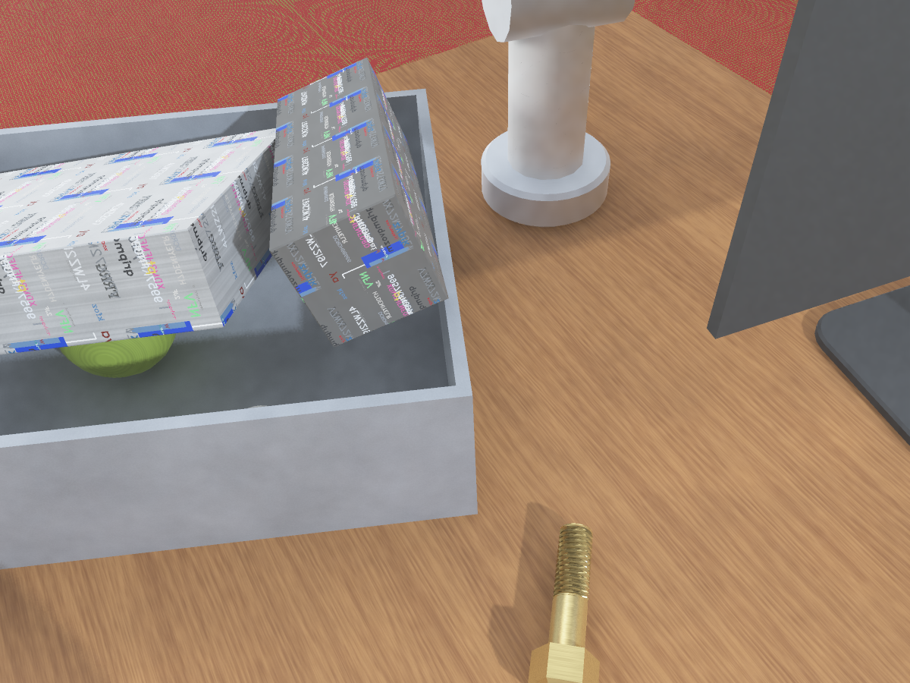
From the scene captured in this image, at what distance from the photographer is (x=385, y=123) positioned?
49.0 cm

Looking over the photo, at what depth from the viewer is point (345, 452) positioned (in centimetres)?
43.8

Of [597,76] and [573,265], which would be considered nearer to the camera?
[573,265]

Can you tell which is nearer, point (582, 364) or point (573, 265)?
point (582, 364)

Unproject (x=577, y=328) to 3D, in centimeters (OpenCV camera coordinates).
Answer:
(9.2, -0.9, 60.2)

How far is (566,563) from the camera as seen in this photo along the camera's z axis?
17.85 inches

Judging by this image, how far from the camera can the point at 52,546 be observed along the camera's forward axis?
0.477 meters

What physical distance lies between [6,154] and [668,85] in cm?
61.1

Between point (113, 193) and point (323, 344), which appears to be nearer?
point (113, 193)

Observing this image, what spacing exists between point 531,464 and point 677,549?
104 millimetres

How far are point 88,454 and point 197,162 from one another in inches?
7.96

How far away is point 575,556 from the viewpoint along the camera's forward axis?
0.454 meters

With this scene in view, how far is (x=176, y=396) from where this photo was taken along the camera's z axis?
1.875ft

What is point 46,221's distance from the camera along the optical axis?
1.499 ft

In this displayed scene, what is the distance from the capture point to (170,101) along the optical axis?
2.042m

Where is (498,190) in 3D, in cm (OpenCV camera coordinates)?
(3.7, -12.7, 67.1)

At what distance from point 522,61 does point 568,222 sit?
0.140 m
